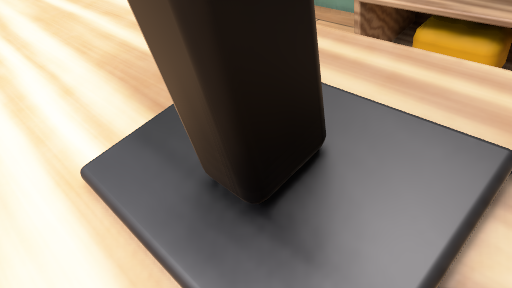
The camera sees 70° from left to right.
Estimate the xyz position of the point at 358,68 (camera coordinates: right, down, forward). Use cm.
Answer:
(9.8, -7.2, 34.6)

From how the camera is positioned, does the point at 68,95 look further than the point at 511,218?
Yes

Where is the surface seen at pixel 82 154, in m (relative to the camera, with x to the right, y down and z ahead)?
(-0.161, 0.010, 0.337)

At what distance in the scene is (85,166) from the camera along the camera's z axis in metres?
0.300

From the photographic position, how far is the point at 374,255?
0.197m

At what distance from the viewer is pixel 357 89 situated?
1.063ft

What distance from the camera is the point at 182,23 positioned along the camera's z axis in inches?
5.74

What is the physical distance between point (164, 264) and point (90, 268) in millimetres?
61

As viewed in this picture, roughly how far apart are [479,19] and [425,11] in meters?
0.163

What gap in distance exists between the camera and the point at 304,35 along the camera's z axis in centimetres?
19.0

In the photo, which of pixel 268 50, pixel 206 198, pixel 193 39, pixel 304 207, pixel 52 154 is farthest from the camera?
pixel 52 154

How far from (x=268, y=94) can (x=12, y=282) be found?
22.1 cm

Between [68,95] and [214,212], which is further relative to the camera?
[68,95]

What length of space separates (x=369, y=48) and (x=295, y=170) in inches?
7.55

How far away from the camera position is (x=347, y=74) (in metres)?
0.343

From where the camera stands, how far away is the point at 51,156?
344mm

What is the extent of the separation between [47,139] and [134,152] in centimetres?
12.9

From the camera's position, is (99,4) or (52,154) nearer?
(52,154)

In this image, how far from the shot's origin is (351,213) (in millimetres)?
218

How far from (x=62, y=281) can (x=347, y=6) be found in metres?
2.043

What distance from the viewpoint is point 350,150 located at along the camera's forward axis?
25.4 cm

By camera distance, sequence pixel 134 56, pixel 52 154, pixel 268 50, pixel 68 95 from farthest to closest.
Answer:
pixel 134 56 > pixel 68 95 > pixel 52 154 > pixel 268 50

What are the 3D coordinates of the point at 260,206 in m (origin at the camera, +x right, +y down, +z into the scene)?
(0.003, 0.041, 0.235)
